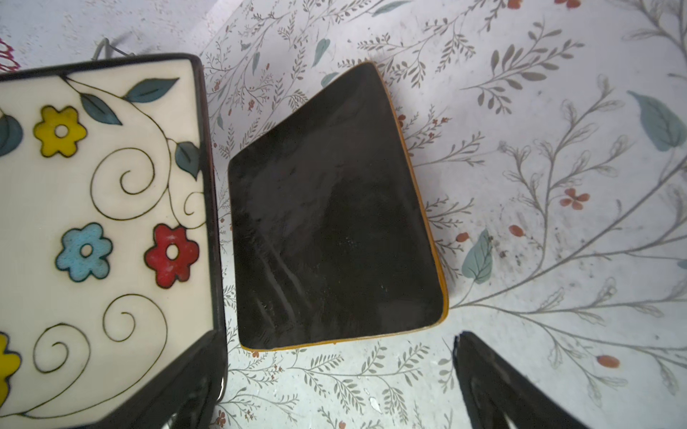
Moving straight along its axis, the tool tip reaches the level of the dark brown plate at [340, 274] after 0.096 m.
In the pointing direction, the distance still to close between the jaws and the flowered cream square plate at [111, 286] is 0.055 m.
To grasp the flowered cream square plate at [111, 286], the jaws have to slide left.
